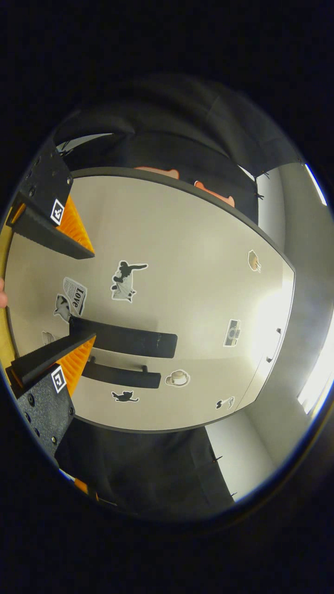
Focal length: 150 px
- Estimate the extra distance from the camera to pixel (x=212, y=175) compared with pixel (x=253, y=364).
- 11.5 inches
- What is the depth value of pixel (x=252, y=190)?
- 27.4 inches
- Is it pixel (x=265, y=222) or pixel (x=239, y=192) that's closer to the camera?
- pixel (x=239, y=192)
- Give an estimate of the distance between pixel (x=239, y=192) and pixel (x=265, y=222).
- 16.4 inches
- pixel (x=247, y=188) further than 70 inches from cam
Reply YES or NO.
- NO
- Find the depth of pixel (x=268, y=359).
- 13.3 inches
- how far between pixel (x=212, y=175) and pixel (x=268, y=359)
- 37.5 inches
